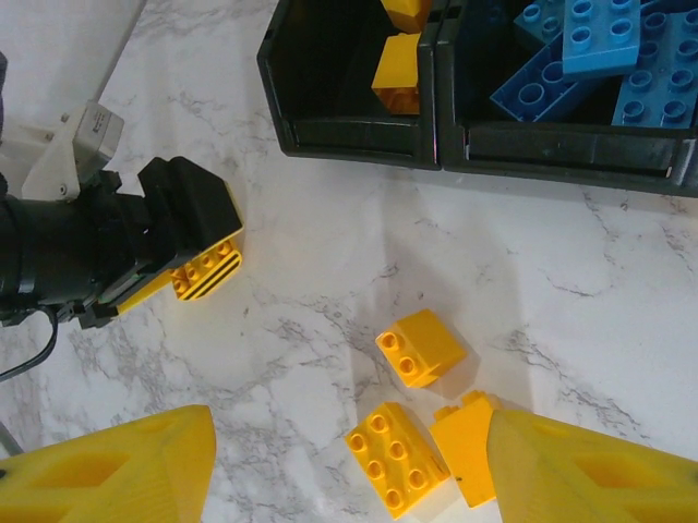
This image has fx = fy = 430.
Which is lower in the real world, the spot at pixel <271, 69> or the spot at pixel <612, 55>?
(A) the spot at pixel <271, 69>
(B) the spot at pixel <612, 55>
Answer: (B)
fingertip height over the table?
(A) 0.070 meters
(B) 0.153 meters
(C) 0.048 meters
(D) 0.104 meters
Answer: (B)
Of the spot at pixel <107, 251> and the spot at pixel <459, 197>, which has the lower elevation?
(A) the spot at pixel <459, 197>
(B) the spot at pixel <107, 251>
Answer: (A)
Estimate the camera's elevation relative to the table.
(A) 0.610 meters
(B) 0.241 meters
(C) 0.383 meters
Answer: (B)
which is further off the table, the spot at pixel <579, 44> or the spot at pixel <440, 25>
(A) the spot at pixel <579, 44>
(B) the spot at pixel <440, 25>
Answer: (B)
